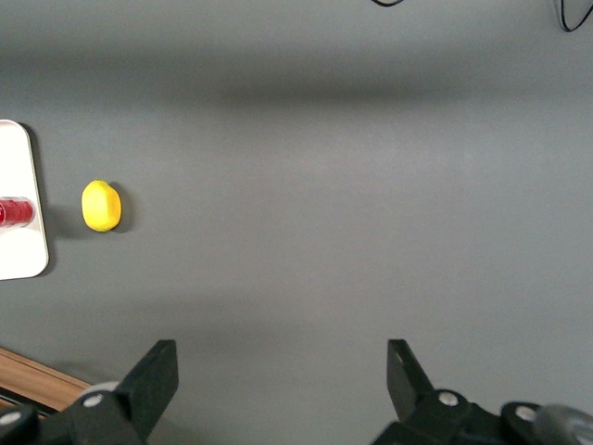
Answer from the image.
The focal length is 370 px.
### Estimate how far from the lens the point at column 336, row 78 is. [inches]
22.3in

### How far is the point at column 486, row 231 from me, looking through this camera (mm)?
594mm

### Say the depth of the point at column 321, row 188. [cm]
58.6cm

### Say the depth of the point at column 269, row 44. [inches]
22.1in

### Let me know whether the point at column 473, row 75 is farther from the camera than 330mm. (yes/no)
yes

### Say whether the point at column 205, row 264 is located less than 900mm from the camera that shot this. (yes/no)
yes

